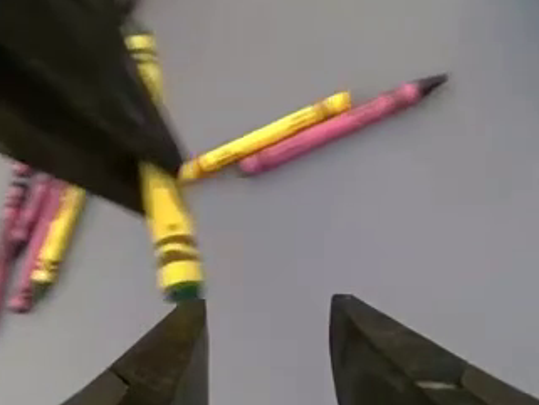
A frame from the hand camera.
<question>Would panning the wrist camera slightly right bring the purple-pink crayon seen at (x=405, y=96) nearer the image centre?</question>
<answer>Yes.</answer>
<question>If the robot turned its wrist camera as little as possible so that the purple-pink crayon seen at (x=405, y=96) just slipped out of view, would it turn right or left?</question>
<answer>Left.</answer>
